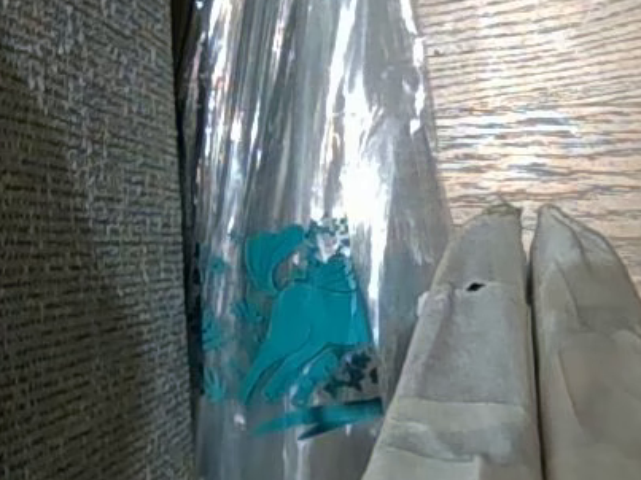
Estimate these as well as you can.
[request] What's the range from the camera to the surface at <586, 50>, in cm? Tell me briefly.
[reply] That's 55.8 centimetres.
[request] Determine whether the surface at <51, 115> or the surface at <223, 185> is closer to the camera. Tell me briefly.
[reply] The surface at <51, 115> is closest.
[request] In this picture, how far from the camera is the surface at <361, 406>, in cm? Tell me briefly.
[reply] Depth: 46.3 centimetres.
